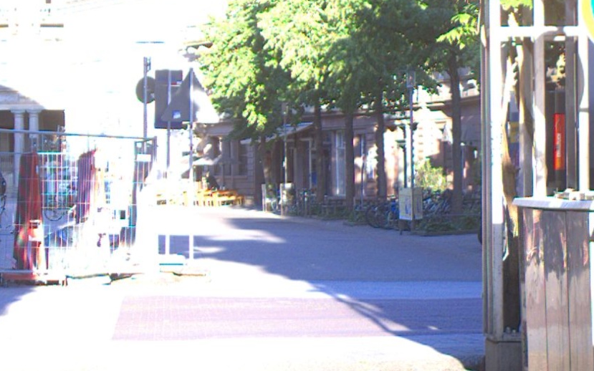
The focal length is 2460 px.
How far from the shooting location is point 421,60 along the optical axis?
78.4 metres

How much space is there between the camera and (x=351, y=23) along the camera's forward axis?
259 ft

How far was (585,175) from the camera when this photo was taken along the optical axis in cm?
1694

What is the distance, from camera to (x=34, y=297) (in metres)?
29.1

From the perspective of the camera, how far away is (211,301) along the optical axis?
92.4 feet

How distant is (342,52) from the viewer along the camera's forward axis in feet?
255

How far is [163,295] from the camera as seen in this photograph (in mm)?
29981

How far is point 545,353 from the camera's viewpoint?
14658mm

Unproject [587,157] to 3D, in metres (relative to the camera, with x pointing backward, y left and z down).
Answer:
(-16.86, -1.98, -0.19)

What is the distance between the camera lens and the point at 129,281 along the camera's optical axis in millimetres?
32894
